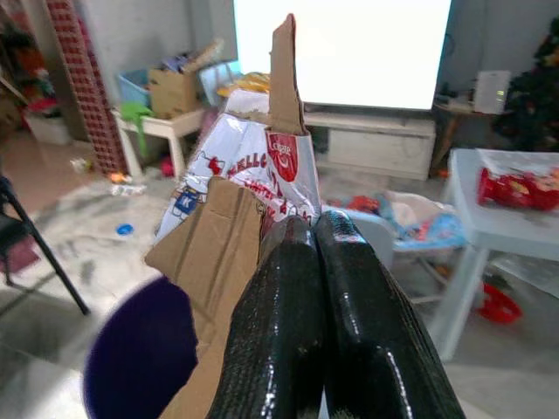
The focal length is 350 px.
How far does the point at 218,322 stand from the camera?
14.4cm

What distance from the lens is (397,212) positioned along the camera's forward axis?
1.287 m

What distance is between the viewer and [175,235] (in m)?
0.165

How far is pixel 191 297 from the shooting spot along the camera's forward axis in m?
0.156

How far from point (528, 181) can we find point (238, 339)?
3.187ft

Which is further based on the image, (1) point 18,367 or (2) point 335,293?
(1) point 18,367

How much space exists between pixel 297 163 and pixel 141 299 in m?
0.402

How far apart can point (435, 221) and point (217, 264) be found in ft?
3.437

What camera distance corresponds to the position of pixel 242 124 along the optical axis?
0.549 ft

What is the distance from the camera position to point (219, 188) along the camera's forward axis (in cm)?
15.6

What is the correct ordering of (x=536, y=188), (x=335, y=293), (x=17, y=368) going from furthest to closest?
1. (x=17, y=368)
2. (x=536, y=188)
3. (x=335, y=293)

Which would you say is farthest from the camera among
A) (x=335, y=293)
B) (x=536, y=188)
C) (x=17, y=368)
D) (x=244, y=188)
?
(x=17, y=368)

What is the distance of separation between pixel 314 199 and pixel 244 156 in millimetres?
45

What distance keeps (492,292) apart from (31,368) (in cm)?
136.9

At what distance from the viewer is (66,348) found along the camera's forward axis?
1.049 metres

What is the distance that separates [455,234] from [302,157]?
0.887 m

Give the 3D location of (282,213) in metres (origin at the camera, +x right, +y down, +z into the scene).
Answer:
(0.002, 0.004, 0.139)

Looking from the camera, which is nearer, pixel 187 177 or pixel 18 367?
pixel 187 177

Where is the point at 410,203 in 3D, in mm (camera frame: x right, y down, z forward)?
(468, 3, 1246)

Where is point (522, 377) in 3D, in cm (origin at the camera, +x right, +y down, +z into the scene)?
(62.8, 44.9, 90.5)

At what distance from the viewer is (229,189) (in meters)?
0.152

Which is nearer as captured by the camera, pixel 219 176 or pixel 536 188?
pixel 219 176

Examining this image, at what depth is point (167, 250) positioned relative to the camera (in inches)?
6.53
